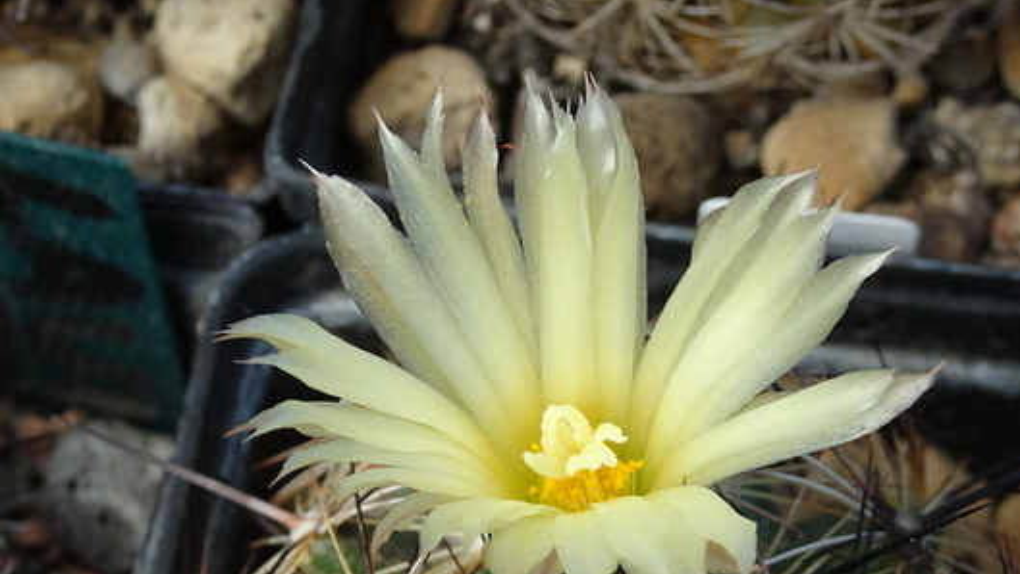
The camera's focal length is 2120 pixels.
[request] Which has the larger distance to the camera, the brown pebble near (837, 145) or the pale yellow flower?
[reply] My answer is the brown pebble.
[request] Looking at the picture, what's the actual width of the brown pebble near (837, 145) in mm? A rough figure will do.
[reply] About 11 mm across.
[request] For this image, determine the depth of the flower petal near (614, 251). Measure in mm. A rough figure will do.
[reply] That's 137 mm.
